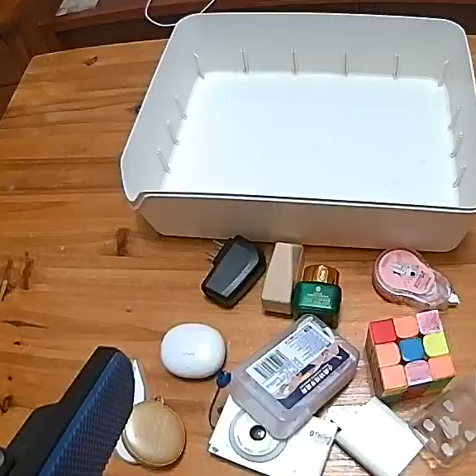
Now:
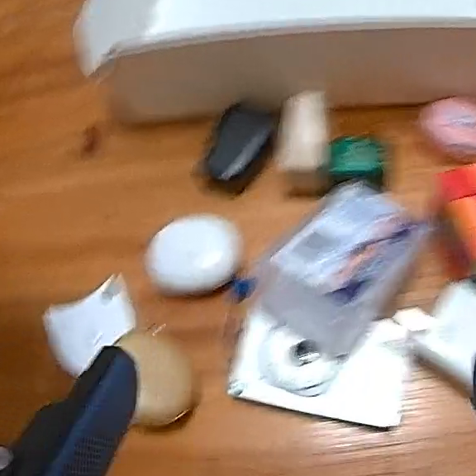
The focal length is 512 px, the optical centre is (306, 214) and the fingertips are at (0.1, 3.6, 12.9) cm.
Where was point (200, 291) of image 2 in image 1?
[193, 377]
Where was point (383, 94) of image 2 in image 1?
[350, 241]
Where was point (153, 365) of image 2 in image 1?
[155, 425]
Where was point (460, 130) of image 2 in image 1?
[402, 277]
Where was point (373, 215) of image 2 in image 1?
[319, 345]
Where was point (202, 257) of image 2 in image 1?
[197, 355]
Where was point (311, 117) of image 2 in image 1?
[286, 263]
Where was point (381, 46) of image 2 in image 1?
[346, 215]
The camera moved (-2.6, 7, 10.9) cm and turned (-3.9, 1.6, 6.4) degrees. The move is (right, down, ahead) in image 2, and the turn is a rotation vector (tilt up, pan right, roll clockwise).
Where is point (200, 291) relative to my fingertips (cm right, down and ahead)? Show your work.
In image 1: (193, 377)
Lens distortion: too large to triangulate
Depth by eye ≈ 28.3 cm
Right of the camera ≈ -6.0 cm
Down from the camera ≈ 4.4 cm
From the fingertips = (right, down, depth) − fingertips = (-6.0, 4.4, 28.3) − (0.1, 3.6, 12.9) = (-6.1, 0.8, 15.4) cm
Would closing now pinch that exact spot? no
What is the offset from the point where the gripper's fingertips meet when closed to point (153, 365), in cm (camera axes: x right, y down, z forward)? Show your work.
In image 1: (155, 425)
Lens distortion: too large to triangulate
Depth by eye ≈ 24.9 cm
Right of the camera ≈ -8.0 cm
Down from the camera ≈ 7.8 cm
From the fingertips = (right, down, depth) − fingertips = (-8.0, 7.8, 24.9) − (0.1, 3.6, 12.9) = (-8.1, 4.2, 12.0) cm
Would closing now pinch that exact spot? no
